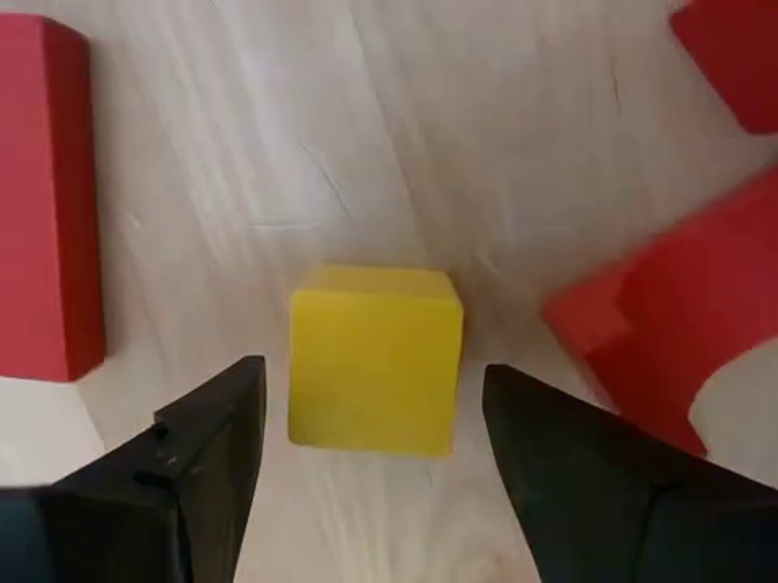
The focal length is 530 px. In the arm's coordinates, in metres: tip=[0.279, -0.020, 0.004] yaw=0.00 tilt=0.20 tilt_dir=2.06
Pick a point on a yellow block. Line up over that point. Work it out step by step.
Yellow block: pixel (373, 357)
Going straight down, the gripper lands at: (389, 389)
Offset right in the picture ≈ -0.003 m
Offset up in the picture ≈ 0.012 m
Picture right, in the arm's axes = (cos(yaw), sin(yaw)) = (cos(0.00), sin(0.00)) = (1.000, 0.000)
Picture up, in the arm's axes = (-sin(yaw), cos(yaw)) = (0.000, 1.000)
Move = offset right × picture right + offset up × picture up = -0.003 × (1.000, 0.000) + 0.012 × (0.000, 1.000) = (-0.003, 0.012) m
Target = tip + move = (0.279, -0.020) + (-0.003, 0.012) = (0.276, -0.008) m
Distance to move = √((-0.003)² + 0.012²) = 0.012 m
Already lined up (within 0.02 m)? 0.012 < 0.02, so yes
